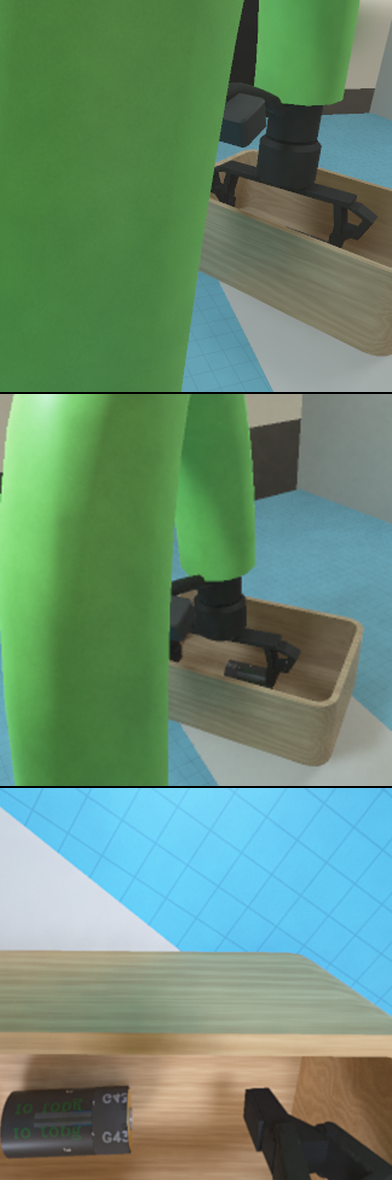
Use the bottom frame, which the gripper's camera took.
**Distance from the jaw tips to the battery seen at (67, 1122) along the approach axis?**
14 millimeters.

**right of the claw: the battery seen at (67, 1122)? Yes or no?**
No.

